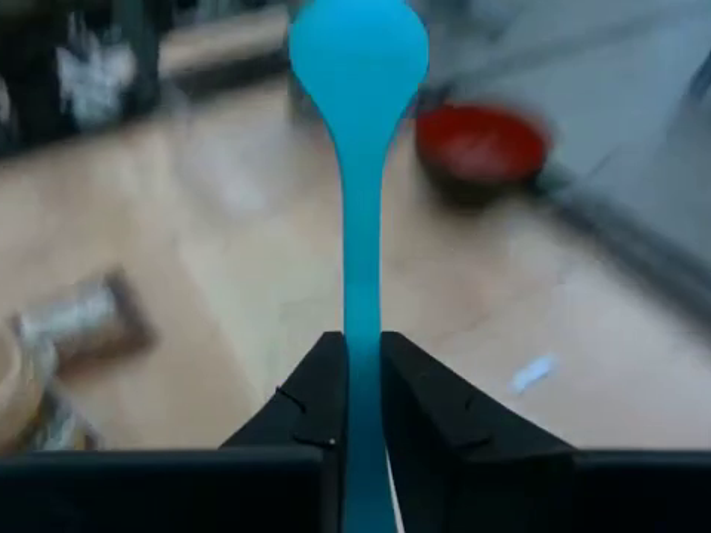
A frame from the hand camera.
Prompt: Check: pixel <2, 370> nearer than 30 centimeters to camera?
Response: yes

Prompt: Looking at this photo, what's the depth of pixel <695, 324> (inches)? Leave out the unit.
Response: 14.1

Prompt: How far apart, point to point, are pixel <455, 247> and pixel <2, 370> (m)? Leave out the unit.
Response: 0.323

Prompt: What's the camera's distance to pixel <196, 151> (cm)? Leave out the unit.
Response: 48.0

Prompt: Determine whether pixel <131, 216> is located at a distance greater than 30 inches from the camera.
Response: no

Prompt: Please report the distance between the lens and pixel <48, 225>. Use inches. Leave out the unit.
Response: 15.9

